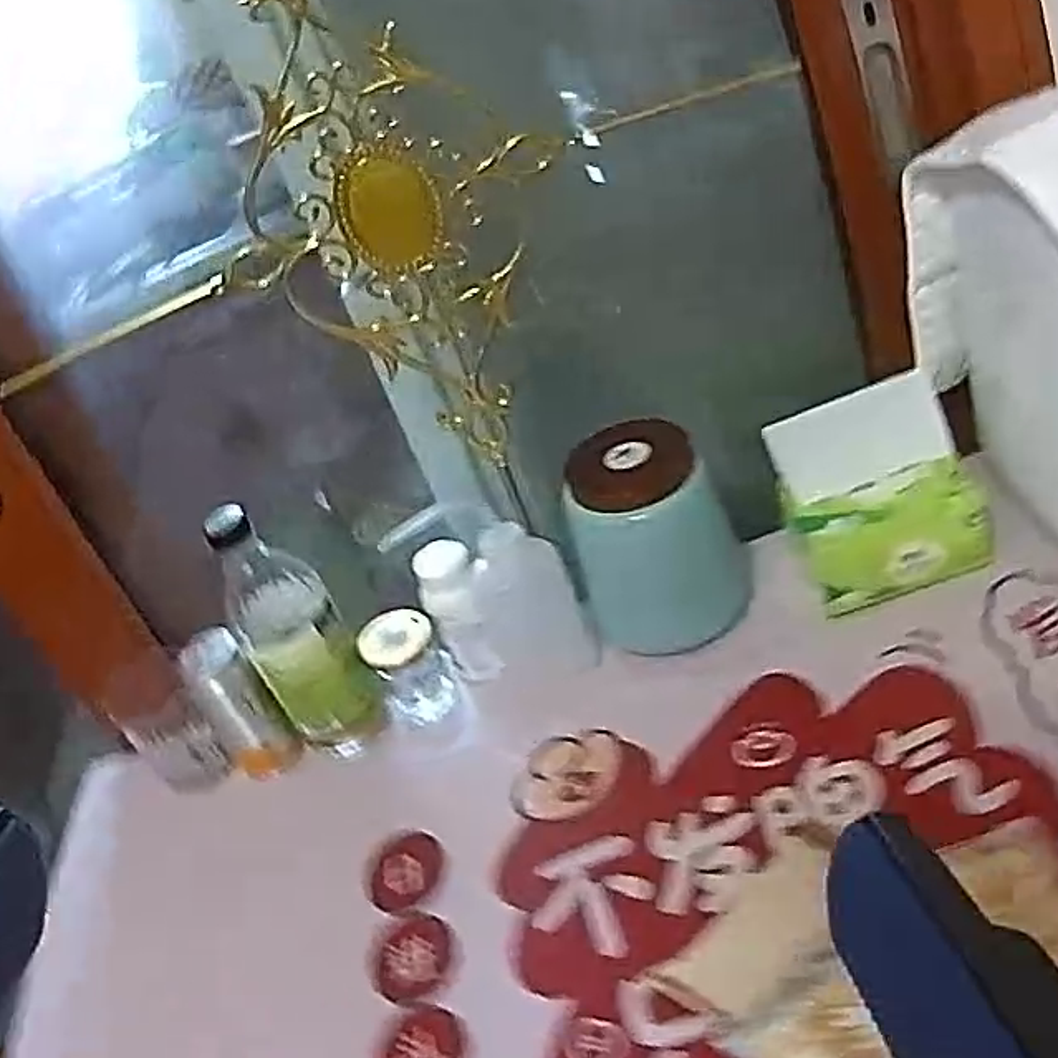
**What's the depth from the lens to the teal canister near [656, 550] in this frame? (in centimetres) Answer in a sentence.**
Along the camera's viewing axis, the teal canister near [656, 550] is 63.9 cm out.

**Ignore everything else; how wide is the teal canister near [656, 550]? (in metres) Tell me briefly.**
For the teal canister near [656, 550], the width is 0.105 m.

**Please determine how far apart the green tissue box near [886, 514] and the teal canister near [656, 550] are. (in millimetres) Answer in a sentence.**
The segment joining the green tissue box near [886, 514] and the teal canister near [656, 550] has a length of 157 mm.

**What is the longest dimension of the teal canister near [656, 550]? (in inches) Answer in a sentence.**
Judging from the image, the teal canister near [656, 550] is about 6.3 in long.

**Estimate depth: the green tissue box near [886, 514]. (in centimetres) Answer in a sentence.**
The camera is separated from the green tissue box near [886, 514] by 61.7 cm.

